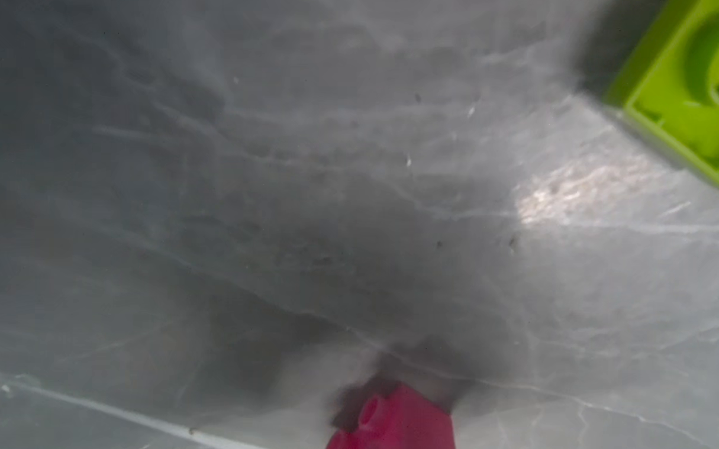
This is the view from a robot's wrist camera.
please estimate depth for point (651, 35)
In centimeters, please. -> 6.8 cm.
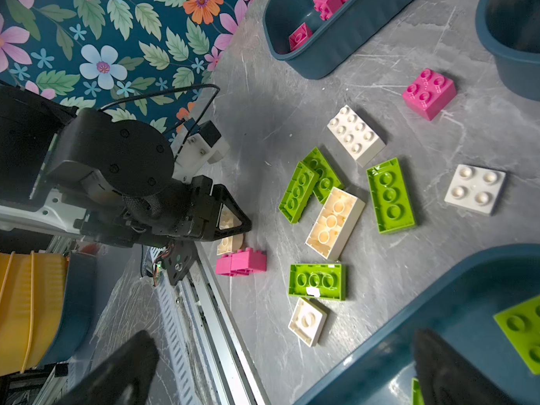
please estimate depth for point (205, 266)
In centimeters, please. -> 42.1 cm.
